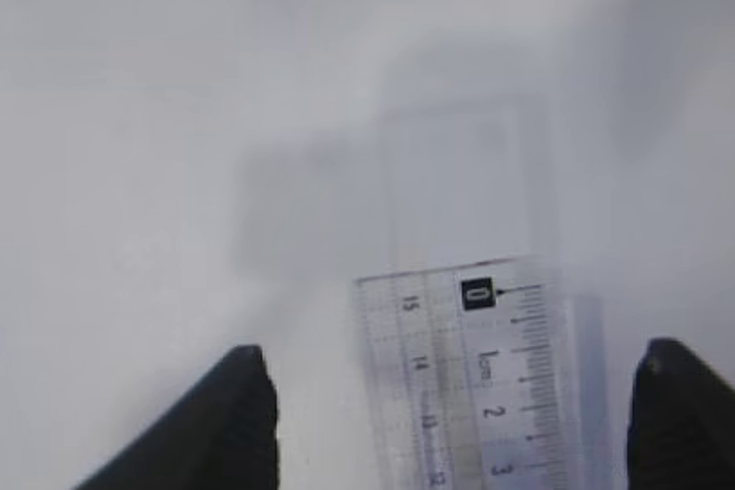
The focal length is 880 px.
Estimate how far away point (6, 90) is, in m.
0.162
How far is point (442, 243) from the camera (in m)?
0.161
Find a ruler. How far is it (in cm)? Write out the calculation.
Position in the image: (459, 338)
Edge pixels: (383, 472), (563, 449)
Size in the image = √((563 − 383)² + (472 − 449)²) = 181 px
Real size ≈ 3.0 cm
Depth = focal length × real size / size in the image = 880 × 3.0 / 181 = 14.6 cm
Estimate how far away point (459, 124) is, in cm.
16.1
